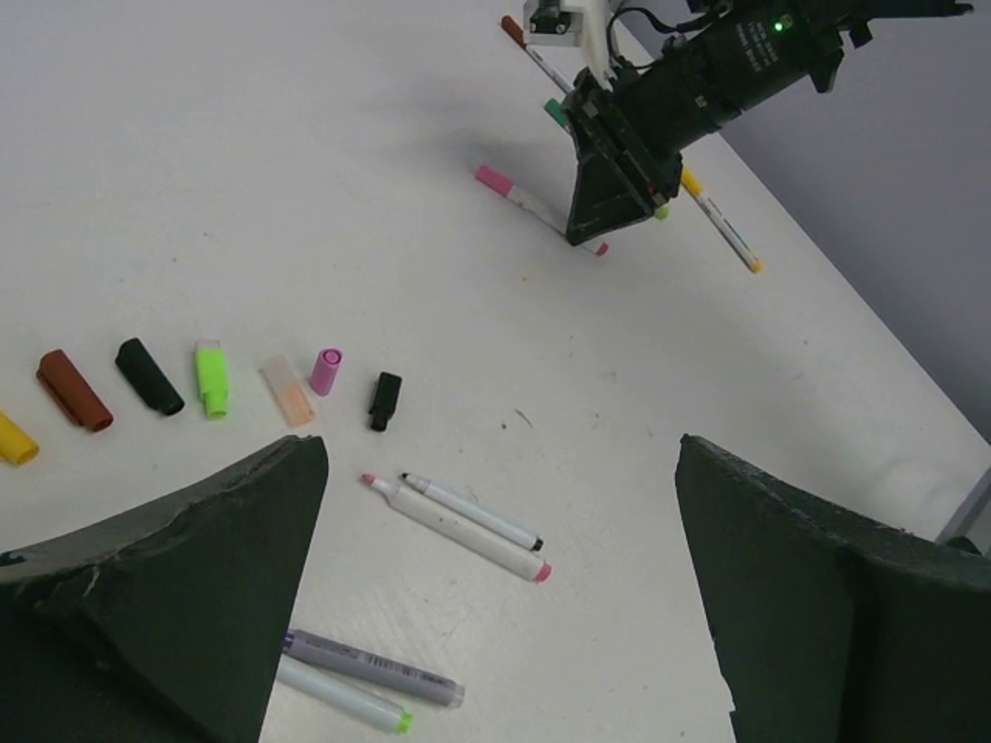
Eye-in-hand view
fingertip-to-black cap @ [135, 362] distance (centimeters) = 22.4
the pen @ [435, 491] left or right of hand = left
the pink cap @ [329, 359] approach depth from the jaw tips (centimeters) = 12.3
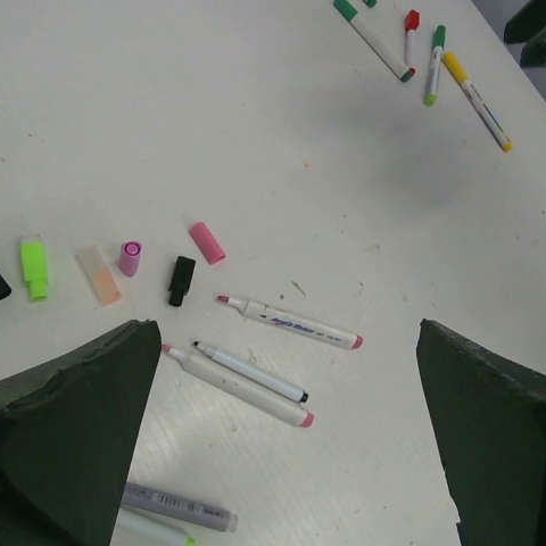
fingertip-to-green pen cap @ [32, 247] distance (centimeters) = 19.9
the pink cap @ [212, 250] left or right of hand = left
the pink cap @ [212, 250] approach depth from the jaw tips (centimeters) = 13.6
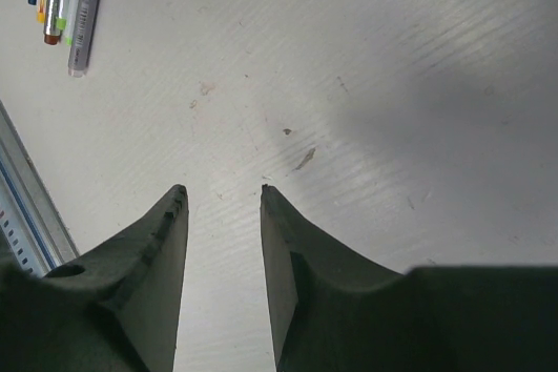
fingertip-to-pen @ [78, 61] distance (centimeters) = 17.4
